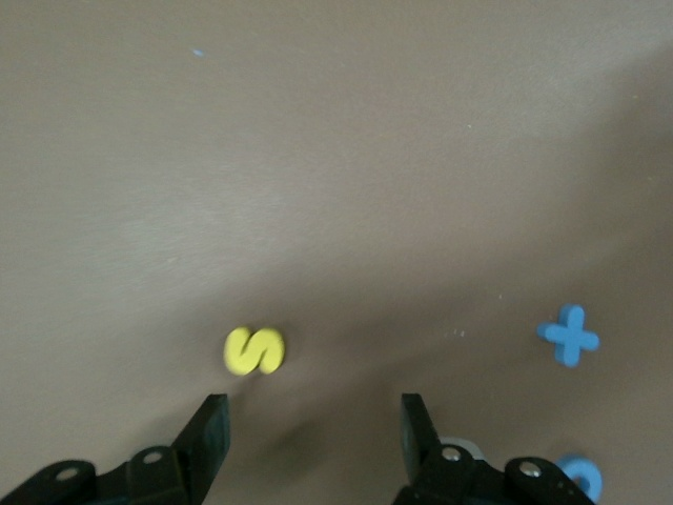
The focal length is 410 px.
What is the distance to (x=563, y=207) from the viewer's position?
0.211 metres

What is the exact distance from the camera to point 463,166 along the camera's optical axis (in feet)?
0.667

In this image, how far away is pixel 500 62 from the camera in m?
0.208

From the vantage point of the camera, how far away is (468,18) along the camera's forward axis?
20.6 centimetres

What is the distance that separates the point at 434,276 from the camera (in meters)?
0.200

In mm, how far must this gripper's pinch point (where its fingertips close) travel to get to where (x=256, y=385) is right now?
35

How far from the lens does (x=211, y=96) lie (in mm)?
185

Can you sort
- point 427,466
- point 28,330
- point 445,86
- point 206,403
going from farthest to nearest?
point 445,86 → point 28,330 → point 206,403 → point 427,466

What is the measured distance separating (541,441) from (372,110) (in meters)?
0.186

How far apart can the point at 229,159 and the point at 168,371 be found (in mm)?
99

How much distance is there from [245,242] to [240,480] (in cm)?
10.7

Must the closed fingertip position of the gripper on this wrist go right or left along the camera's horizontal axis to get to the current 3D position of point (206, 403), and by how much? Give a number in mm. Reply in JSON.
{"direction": "left", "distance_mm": 37}

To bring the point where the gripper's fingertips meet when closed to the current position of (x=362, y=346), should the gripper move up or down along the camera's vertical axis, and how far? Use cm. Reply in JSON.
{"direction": "up", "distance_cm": 2.0}

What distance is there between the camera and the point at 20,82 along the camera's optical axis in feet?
0.570

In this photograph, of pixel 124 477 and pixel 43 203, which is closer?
pixel 124 477

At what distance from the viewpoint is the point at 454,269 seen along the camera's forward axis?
201 millimetres

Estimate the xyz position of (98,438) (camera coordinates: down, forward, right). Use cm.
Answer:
(7.8, 17.4, -10.4)

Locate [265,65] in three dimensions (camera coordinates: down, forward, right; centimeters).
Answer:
(-8.9, 18.9, -3.5)

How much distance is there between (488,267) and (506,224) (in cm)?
2.4

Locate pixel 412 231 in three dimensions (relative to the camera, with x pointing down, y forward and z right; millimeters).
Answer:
(-12, 198, 35)

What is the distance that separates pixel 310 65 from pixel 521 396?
0.633 ft

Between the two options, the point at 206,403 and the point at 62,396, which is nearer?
the point at 206,403

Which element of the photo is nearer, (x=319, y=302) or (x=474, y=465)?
(x=474, y=465)

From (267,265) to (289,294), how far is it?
0.017 m

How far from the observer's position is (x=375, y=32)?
198mm

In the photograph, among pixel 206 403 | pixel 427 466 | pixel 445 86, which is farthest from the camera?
pixel 445 86

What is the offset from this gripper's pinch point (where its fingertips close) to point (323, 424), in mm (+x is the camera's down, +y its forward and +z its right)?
(16, 25, 3)
